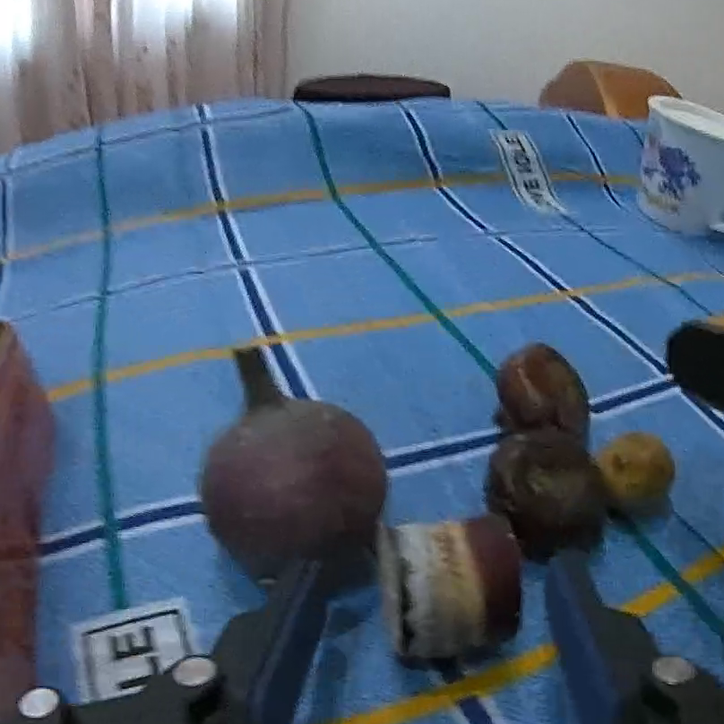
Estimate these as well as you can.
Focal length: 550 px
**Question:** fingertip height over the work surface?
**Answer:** 20 mm

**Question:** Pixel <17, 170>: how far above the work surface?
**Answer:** 53 mm

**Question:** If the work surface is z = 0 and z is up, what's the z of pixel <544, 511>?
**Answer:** 17 mm

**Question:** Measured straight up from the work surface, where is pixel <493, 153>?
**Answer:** 27 mm

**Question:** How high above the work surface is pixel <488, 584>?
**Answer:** 28 mm

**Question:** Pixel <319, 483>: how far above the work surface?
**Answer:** 37 mm

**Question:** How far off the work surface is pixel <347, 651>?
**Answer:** 0 mm

